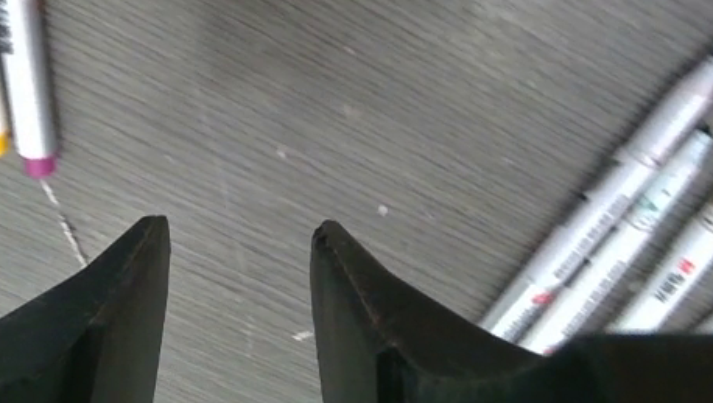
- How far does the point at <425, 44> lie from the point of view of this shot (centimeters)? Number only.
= 17.0
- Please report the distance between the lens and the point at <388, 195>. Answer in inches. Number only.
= 7.7
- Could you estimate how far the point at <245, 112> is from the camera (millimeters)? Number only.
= 180
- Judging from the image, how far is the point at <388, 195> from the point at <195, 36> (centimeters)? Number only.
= 7.1
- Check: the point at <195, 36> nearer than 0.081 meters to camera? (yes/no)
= No.
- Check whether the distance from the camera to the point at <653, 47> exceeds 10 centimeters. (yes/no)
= Yes.
